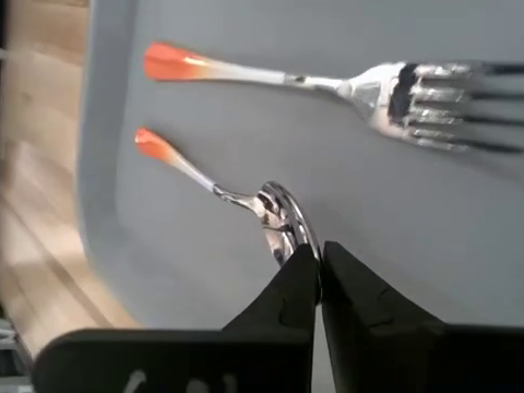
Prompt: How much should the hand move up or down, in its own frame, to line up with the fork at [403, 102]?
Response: Move the gripper 4.4 centimeters up.

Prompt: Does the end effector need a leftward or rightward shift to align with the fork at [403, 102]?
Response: Easy: right.

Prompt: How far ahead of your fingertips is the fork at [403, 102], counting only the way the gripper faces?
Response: Close to 2.8 centimeters.

